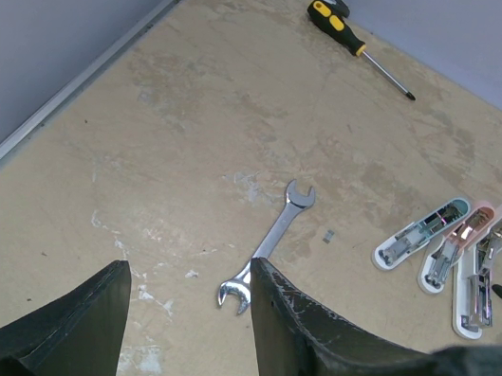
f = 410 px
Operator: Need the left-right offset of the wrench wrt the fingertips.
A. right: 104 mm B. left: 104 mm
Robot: A
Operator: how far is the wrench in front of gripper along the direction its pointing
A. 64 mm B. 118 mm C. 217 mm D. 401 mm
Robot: C
